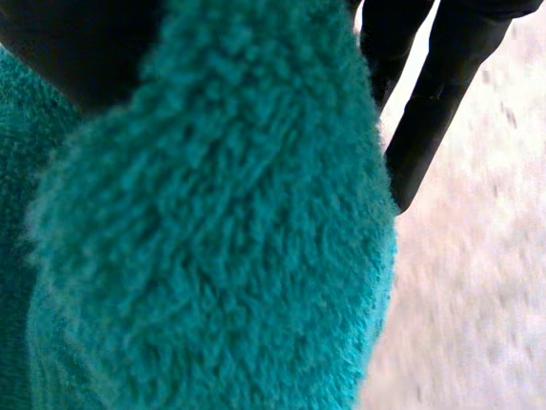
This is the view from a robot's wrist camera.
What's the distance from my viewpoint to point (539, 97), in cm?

Roughly 60.6 centimeters.

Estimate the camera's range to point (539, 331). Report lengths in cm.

Approximately 47.7 centimeters.

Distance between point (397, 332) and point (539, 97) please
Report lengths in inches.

Just about 18.2 inches.

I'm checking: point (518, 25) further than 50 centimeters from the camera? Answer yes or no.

Yes.

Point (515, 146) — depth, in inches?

Maybe 22.4 inches.

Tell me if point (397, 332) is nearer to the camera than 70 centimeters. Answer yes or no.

Yes.

